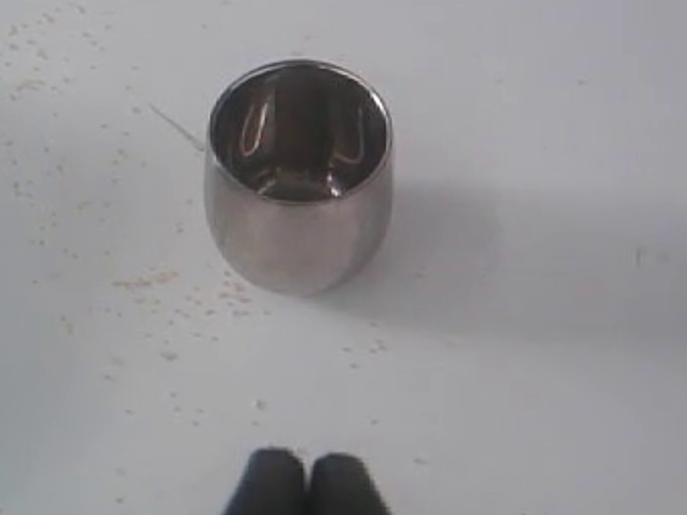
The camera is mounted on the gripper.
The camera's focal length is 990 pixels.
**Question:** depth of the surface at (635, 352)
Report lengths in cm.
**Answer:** 41 centimeters

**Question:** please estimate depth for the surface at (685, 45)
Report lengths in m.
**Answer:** 0.50 meters

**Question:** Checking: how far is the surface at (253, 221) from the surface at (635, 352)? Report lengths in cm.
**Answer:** 17 centimeters

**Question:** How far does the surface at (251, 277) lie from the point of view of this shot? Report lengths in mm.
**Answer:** 406 millimeters

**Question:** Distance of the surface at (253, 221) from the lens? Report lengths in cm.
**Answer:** 36 centimeters

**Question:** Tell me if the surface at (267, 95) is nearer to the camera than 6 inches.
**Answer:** nope

